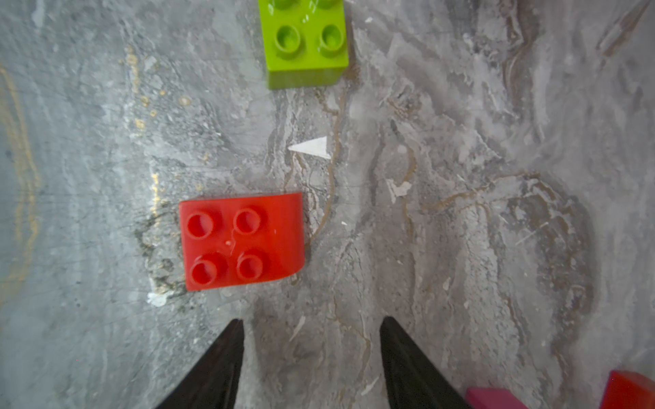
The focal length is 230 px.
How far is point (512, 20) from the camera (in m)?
0.126
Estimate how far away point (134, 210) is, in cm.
9.8
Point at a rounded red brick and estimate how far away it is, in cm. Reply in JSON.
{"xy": [243, 241], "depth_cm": 8.8}
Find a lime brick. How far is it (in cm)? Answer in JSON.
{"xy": [305, 42], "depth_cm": 8.9}
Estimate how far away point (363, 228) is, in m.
0.120
